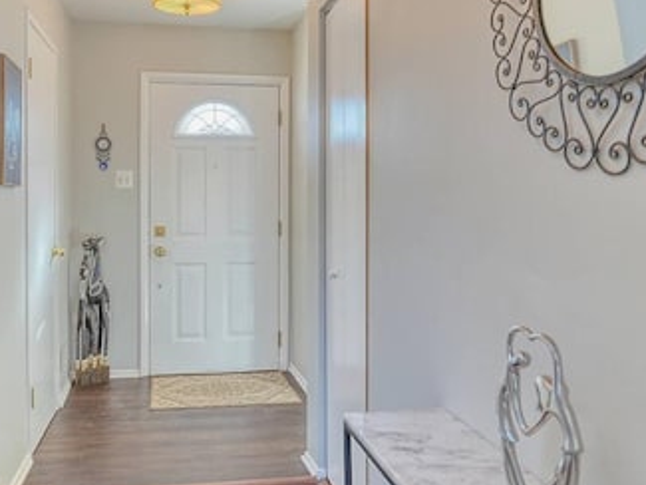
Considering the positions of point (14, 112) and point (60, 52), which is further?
point (60, 52)

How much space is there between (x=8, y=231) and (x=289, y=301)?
7.59 feet

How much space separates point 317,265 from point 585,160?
5.54 feet

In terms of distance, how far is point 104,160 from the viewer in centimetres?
384

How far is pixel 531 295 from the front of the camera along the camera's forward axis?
1170mm

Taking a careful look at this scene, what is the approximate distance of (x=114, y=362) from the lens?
3927mm

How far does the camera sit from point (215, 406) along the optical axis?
3.49 metres

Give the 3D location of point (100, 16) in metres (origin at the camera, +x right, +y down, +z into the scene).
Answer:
(-1.49, -1.50, 3.67)

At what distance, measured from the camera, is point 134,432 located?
10.00 ft

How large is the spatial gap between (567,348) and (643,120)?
1.34ft

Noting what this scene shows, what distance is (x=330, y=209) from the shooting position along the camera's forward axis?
98.1 inches

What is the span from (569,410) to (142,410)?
9.55 ft

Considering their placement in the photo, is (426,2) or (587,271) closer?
(587,271)

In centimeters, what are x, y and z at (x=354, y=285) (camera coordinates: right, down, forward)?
(11, 16, 218)

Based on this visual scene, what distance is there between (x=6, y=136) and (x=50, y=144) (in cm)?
102

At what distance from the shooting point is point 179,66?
12.9 ft

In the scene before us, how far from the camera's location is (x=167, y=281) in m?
4.01

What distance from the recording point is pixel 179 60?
3.95 m

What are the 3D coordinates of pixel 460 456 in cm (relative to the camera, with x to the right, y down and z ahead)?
(27, 44, 125)

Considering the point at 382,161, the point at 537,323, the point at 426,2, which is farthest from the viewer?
the point at 382,161

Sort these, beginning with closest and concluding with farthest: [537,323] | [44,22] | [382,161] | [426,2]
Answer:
[537,323], [426,2], [382,161], [44,22]

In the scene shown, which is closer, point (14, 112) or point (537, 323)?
point (537, 323)

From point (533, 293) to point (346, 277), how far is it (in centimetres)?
116
